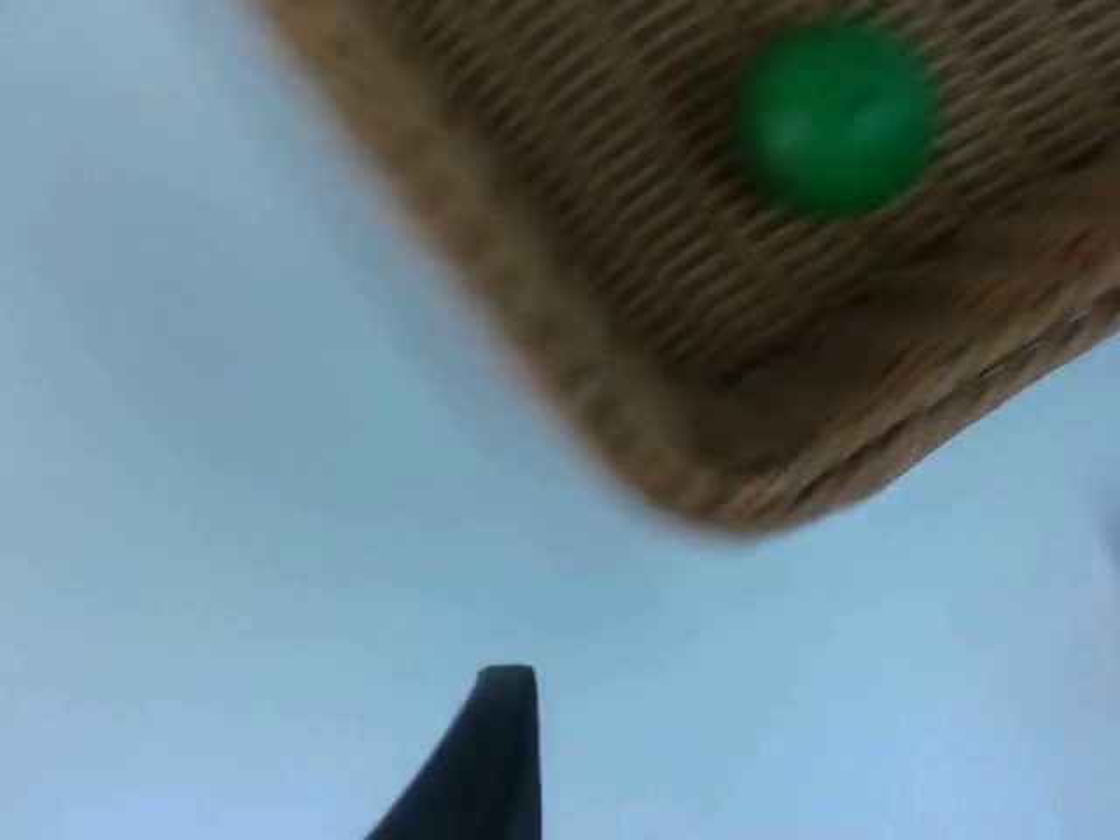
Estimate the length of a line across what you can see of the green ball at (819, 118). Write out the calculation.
Physical span ≈ 4.5 cm
Endpoints: (734, 118), (937, 118)
Span in pixels = 937 - 734 = 203 px
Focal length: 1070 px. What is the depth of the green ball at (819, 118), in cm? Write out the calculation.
Depth = focal length * physical span / span in pixels = 1070 * 4.5 / 203 = 23.7 cm
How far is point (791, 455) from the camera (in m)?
0.211
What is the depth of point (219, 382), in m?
0.266
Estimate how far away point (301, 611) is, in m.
0.268
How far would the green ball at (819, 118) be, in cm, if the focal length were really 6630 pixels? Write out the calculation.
Depth = focal length * physical span / span in pixels = 6630 * 4.5 / 203 = 147.0 cm
